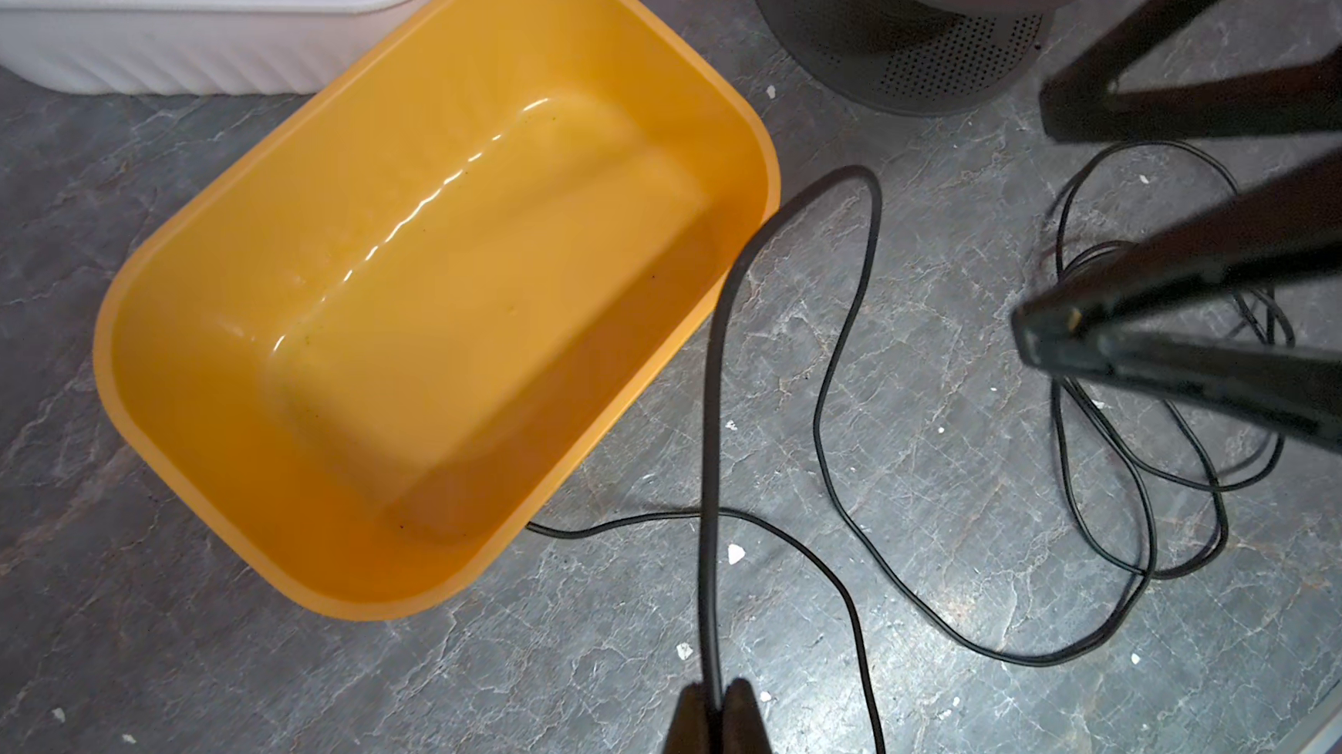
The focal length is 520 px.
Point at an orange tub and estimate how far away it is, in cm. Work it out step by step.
Pixel: (382, 589)
Edge pixels: (204, 521), (672, 32)
Size in pixels = sqrt((672 - 204)**2 + (521 - 32)**2) = 677 px
True size ~ 24.4 cm
Depth = focal length * true size / size in pixels = 520 * 24.4 / 677 = 18.7 cm
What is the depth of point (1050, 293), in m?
0.10
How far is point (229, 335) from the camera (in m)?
0.22
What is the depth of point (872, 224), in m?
0.29
